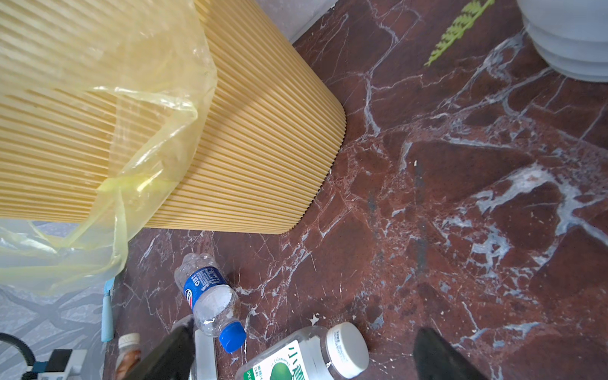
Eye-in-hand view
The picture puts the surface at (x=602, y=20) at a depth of 12.9 centimetres.
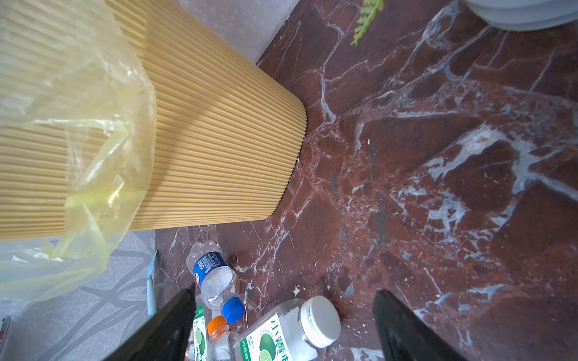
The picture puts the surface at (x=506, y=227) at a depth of 14.1 centimetres.
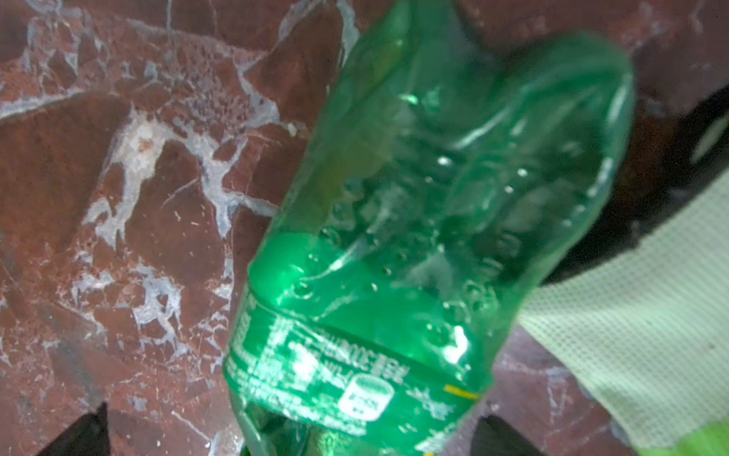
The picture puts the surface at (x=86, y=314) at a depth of 13.5 centimetres.
